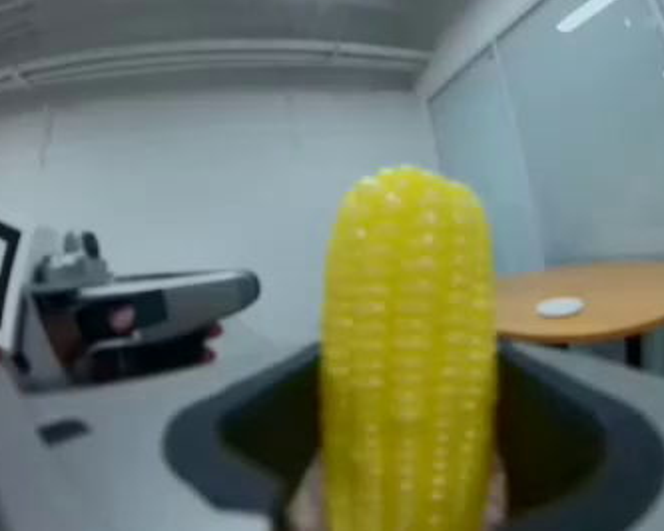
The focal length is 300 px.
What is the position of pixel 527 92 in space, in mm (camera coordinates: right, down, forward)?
(1195, -1056, 1401)

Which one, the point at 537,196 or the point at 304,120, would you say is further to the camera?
the point at 304,120

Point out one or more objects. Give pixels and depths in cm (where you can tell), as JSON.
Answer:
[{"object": "corn cob", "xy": [405, 418]}, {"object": "plate", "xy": [559, 310], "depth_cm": 78.0}]

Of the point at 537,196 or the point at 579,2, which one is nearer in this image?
the point at 579,2

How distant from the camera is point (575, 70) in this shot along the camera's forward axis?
3.368 feet

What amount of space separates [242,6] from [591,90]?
10.028 ft

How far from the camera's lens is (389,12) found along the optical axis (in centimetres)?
248.0

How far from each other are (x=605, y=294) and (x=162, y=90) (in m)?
3.585

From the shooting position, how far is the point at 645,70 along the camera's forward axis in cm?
67.5

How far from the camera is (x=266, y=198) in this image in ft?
8.826

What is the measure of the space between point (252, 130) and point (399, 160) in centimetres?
144.6

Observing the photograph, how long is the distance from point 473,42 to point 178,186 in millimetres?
2781

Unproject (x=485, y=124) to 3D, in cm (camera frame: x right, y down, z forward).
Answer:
(112.8, -103.6, 187.3)

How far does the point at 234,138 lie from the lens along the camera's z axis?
8.603ft

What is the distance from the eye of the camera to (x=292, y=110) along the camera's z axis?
2.658 meters

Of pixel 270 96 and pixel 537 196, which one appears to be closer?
pixel 537 196

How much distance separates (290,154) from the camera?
8.796 ft

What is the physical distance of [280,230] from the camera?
8.924 feet
